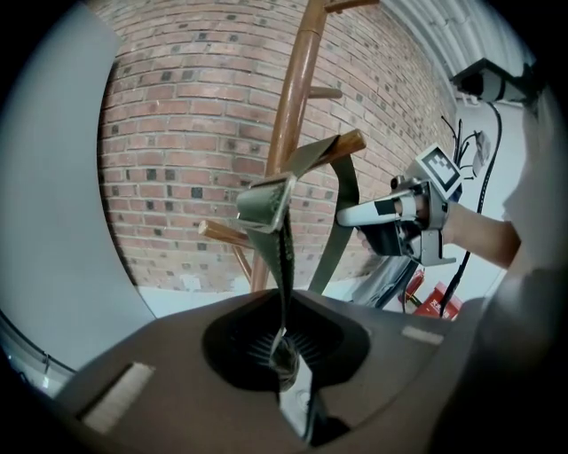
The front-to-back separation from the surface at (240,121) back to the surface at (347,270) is 57 cm.
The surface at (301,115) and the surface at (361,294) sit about 114 cm from each other.
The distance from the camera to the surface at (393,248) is 17 cm.
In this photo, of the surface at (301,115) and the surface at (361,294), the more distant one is the surface at (361,294).
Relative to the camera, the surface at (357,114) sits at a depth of 43 cm.
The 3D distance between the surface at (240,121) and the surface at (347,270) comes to 109 cm.
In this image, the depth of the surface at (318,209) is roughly 61 cm.
